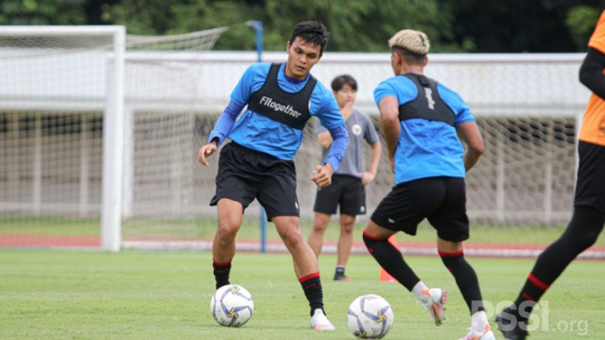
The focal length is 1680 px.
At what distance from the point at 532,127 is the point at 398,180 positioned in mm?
22074

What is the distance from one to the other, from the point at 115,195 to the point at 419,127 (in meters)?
17.0

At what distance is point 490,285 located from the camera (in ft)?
57.1

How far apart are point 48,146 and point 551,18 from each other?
21.6 m

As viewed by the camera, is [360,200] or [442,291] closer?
[442,291]

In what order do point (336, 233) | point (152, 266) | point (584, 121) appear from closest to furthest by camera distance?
point (584, 121)
point (152, 266)
point (336, 233)

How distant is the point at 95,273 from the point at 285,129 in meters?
8.13

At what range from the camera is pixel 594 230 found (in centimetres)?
925

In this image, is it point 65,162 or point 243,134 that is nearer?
point 243,134

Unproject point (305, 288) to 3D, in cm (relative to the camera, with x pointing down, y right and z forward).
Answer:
(83, 2, 1173)

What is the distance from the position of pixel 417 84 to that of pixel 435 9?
44069 mm

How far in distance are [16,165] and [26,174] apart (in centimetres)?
85

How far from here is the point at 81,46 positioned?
32.7 metres

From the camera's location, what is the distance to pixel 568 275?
20.3 meters

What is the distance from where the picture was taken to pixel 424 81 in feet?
34.8

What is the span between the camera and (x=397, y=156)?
1057 cm

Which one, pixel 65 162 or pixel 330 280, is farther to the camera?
pixel 65 162

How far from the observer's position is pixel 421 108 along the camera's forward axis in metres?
10.4

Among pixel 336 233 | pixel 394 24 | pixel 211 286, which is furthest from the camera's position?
pixel 394 24

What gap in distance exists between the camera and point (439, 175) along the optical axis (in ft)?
33.7

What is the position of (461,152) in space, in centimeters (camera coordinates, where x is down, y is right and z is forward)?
(-11, 100, 1061)

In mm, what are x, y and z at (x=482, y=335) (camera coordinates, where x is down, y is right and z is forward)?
(965, 1053, 9836)

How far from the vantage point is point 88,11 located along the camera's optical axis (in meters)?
55.9
